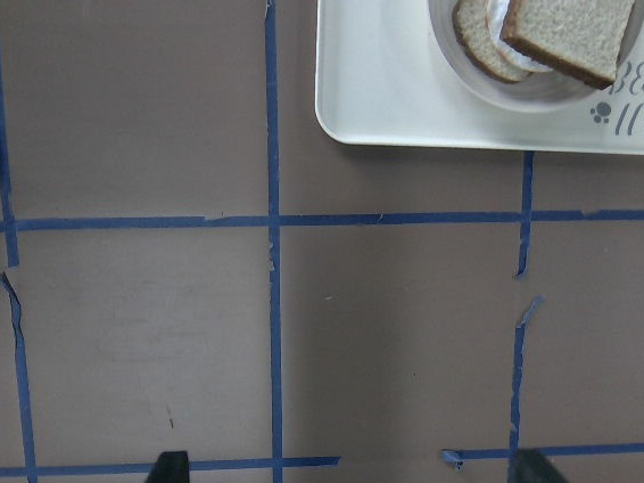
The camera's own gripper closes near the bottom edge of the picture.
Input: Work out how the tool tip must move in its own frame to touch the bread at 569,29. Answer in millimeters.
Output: right: 202 millimetres, up: 227 millimetres, forward: 300 millimetres
